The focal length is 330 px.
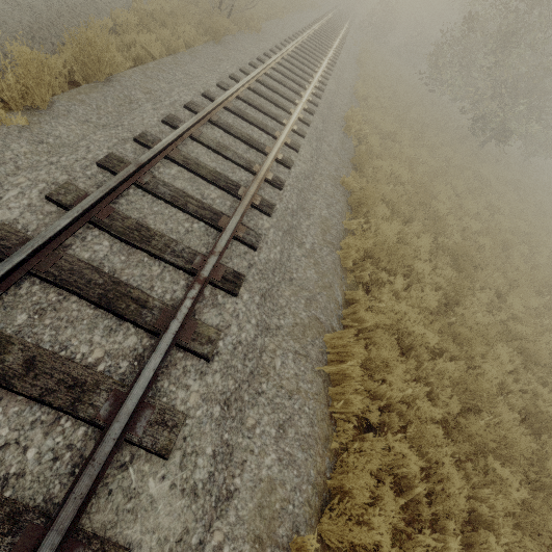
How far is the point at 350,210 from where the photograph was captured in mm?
8166

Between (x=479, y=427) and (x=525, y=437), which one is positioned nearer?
(x=479, y=427)

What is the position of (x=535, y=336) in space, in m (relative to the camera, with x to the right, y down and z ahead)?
(5.75, 1.36, 7.67)

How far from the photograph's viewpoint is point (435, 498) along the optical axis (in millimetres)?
4470

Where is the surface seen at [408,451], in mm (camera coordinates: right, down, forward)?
(1583, 2128, 4036)

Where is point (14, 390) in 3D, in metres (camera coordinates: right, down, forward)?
(-2.01, 0.88, 2.42)

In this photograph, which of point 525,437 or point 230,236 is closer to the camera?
point 230,236

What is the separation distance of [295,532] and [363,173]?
9366mm

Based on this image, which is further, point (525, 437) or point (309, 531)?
point (525, 437)

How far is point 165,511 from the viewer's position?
243 cm

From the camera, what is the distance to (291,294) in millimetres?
4887

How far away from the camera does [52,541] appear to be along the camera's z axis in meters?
1.89

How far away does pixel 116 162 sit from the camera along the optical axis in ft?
15.2

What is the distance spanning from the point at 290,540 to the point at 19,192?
4.53m

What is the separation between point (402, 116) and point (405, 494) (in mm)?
16784

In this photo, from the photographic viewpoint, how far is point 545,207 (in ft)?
60.7

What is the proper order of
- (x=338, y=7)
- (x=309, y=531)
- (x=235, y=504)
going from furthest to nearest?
(x=338, y=7), (x=309, y=531), (x=235, y=504)

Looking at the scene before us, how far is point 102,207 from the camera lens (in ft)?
13.0

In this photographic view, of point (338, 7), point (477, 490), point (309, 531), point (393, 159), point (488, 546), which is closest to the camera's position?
point (309, 531)

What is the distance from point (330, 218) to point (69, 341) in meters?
5.28

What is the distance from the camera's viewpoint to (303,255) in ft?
18.5

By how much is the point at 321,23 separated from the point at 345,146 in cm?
1854
